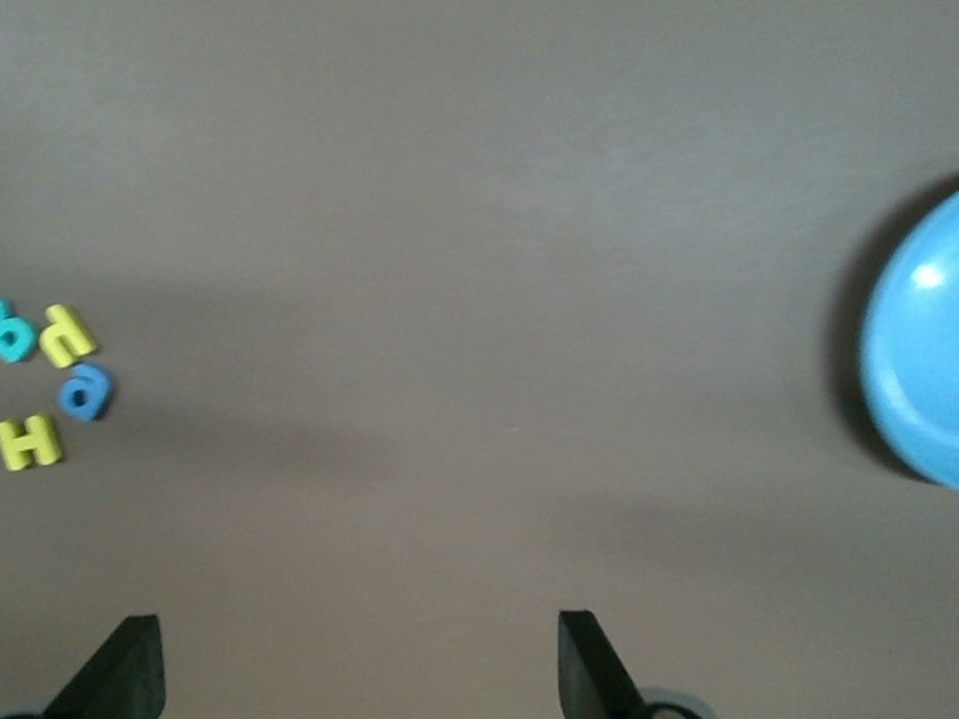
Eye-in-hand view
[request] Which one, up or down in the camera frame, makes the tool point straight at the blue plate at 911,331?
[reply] up
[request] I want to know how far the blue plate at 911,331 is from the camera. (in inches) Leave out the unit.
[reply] 15.6
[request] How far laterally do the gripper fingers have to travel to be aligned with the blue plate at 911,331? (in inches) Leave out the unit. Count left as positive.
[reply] -12.3
